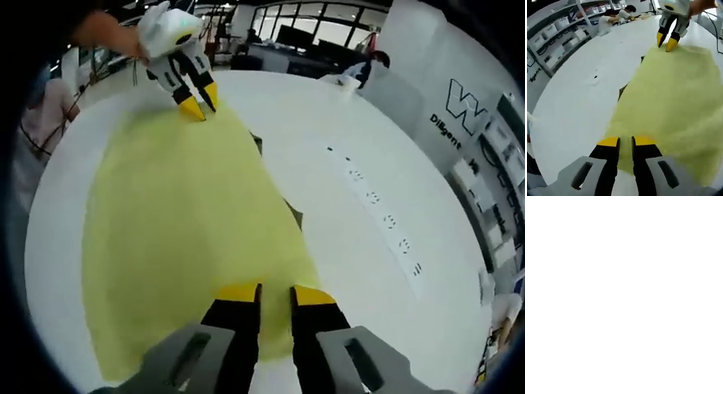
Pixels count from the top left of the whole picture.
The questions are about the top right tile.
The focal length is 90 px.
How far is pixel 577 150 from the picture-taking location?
139 millimetres

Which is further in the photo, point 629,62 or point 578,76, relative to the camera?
point 578,76

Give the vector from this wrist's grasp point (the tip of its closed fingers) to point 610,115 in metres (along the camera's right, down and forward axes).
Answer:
(-0.021, -0.017, 0.034)

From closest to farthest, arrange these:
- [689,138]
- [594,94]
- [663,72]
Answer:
[689,138]
[663,72]
[594,94]

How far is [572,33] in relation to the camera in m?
1.683

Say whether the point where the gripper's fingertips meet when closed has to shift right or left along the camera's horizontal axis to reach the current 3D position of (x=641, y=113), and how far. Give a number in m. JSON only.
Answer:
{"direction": "right", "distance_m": 0.033}

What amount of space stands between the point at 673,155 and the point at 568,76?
1.509ft

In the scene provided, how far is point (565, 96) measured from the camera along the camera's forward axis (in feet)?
0.849

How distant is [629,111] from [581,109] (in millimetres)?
125

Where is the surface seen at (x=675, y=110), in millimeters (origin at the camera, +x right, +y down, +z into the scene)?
(80, 19, 119)

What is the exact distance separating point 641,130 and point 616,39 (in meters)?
0.498

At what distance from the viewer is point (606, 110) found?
0.169m

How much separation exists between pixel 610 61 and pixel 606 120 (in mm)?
199

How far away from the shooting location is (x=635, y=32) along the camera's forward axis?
40.5 centimetres

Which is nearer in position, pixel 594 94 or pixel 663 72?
pixel 663 72

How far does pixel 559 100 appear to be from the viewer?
0.862 ft

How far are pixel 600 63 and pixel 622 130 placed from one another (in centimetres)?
25.4

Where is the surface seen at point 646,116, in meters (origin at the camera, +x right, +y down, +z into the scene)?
(0.033, 0.029, 0.132)

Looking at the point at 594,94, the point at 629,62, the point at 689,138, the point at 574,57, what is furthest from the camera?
the point at 574,57

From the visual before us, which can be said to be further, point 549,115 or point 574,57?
point 574,57

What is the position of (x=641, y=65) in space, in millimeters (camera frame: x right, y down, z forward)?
(40, -82, 203)

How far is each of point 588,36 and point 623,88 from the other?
7.243 feet

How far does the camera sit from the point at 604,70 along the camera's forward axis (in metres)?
0.250

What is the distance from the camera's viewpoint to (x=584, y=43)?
6.467ft

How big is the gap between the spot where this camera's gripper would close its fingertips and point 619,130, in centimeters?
1.1

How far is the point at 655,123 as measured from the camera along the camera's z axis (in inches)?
4.74

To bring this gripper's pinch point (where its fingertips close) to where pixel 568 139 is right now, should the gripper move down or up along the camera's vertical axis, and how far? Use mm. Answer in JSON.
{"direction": "down", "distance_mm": 49}
